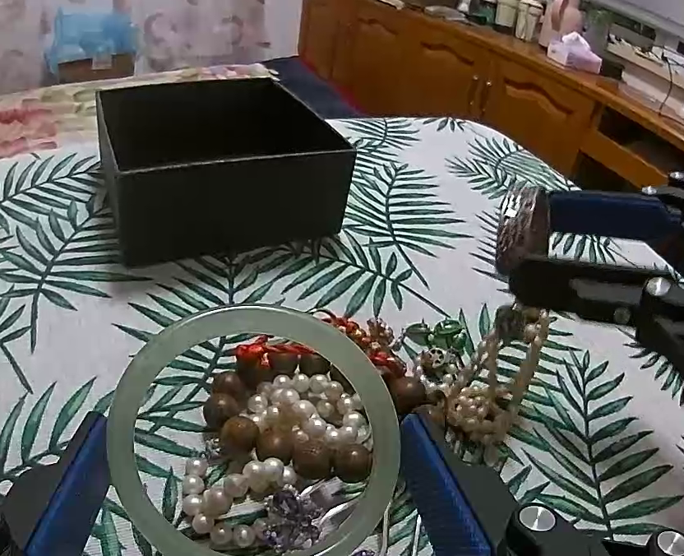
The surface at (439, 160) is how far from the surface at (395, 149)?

1.5 inches

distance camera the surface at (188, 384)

7.8 inches

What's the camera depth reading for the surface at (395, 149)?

16.5 inches

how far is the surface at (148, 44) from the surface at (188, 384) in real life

82.7 inches

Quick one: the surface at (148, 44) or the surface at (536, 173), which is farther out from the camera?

the surface at (148, 44)

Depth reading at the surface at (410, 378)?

8.0 inches

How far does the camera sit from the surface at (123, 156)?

12.4 inches

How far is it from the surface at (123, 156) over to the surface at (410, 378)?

9.6 inches

